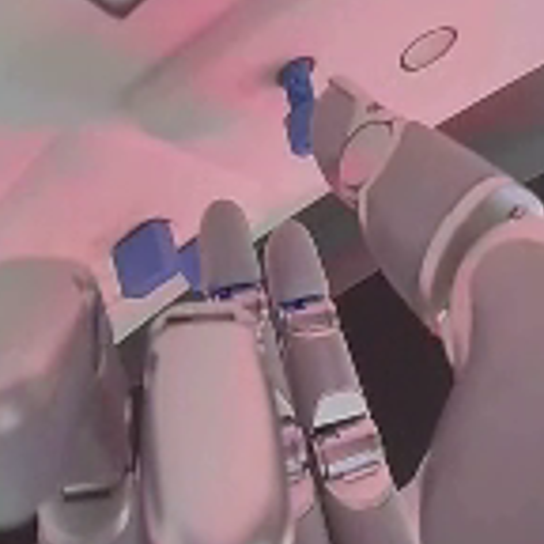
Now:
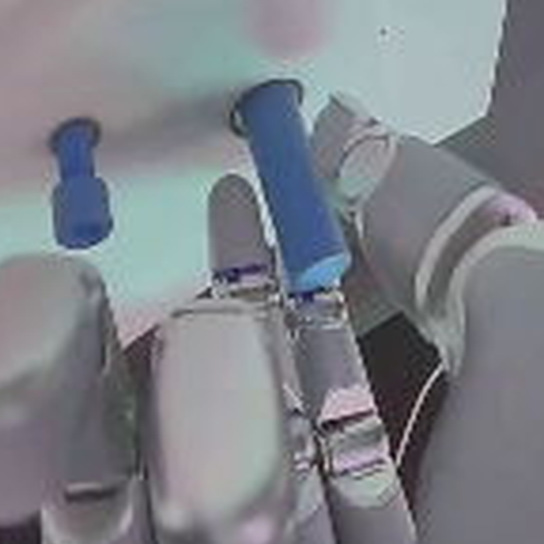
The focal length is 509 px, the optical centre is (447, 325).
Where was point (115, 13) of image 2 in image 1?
out of view
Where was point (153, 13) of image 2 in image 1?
out of view
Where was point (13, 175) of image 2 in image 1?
[233, 98]
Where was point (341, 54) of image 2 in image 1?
[483, 6]
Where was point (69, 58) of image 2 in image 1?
[302, 13]
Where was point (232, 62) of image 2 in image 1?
[409, 14]
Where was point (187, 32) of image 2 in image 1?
out of view
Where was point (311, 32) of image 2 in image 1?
out of view
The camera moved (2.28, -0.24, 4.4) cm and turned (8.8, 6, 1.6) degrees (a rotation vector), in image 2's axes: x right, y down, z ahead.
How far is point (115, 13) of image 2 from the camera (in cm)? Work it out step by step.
Same point in image 1: out of view, so can't triangulate
Depth by eye ≈ 7.8 cm
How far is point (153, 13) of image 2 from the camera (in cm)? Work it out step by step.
Same point in image 1: out of view, so can't triangulate
Depth by eye ≈ 8.4 cm
